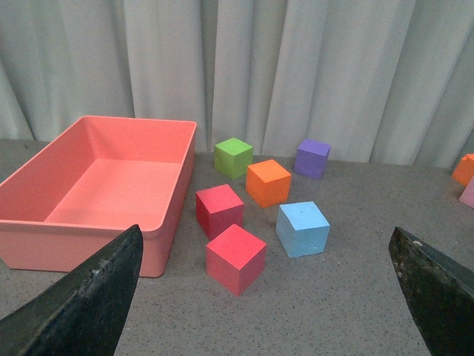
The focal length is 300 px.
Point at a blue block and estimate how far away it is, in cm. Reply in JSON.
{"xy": [301, 224], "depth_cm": 44.0}
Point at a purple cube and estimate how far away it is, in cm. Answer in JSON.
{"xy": [313, 152], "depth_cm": 62.8}
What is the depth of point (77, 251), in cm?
38.1
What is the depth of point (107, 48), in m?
0.621
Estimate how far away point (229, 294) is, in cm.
40.1
